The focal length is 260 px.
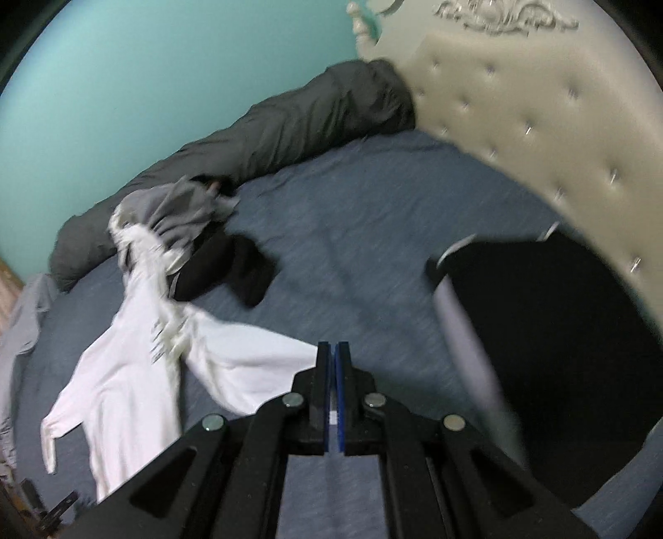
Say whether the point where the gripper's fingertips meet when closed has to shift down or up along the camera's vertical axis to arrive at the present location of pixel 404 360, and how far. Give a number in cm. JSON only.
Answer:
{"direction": "down", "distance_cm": 5.2}

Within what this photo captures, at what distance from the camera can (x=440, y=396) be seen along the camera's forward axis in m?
0.24

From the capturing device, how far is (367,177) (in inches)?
22.71

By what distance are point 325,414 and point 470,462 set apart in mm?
48

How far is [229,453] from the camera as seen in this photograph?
0.200ft

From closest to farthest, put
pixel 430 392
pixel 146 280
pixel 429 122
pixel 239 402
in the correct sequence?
1. pixel 430 392
2. pixel 239 402
3. pixel 146 280
4. pixel 429 122

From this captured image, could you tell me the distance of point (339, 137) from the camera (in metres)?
0.71

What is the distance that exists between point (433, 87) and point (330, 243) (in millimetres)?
515

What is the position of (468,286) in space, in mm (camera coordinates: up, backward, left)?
(-2, -248, -146)

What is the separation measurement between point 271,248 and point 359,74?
0.61 meters

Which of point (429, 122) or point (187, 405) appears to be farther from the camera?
point (429, 122)

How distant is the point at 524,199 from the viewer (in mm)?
356

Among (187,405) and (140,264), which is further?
(140,264)

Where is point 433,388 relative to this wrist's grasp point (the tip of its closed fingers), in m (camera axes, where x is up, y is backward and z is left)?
(-0.076, -0.120, -0.109)

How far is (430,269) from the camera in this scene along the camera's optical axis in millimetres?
315

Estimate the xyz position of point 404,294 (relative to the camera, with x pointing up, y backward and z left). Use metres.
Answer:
(-0.014, -0.347, -0.100)

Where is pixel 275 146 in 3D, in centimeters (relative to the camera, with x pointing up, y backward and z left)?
(42.7, -69.6, 17.7)

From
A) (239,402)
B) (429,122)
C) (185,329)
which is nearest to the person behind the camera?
(239,402)

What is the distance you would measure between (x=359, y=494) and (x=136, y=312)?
20.59 inches

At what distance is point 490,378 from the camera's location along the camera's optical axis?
201 millimetres

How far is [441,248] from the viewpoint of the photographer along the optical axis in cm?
37.5

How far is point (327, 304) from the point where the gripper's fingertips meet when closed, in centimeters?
24.9

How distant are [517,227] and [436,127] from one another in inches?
16.99

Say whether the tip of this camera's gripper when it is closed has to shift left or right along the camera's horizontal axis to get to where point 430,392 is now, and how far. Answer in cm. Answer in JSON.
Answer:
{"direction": "right", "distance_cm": 10.6}

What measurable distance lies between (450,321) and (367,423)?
231mm

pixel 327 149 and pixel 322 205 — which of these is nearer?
pixel 322 205

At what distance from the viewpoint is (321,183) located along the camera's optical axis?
0.62 meters
